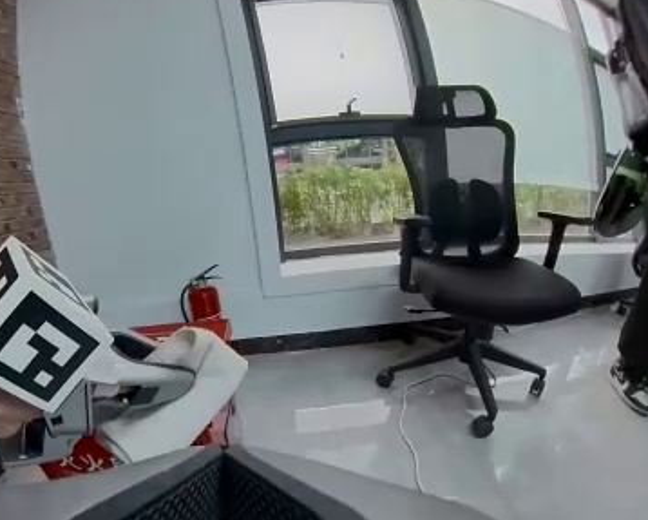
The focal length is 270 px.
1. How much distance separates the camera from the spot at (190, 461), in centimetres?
Roughly 7.3 centimetres.
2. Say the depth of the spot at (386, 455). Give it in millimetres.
Roughly 718 millimetres.
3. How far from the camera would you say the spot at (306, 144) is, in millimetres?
Roughly 1479 millimetres.
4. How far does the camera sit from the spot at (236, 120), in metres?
Roughly 1.074 metres.
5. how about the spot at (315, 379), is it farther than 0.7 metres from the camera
Yes.
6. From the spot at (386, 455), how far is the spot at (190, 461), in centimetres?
Roughly 85.1 centimetres.
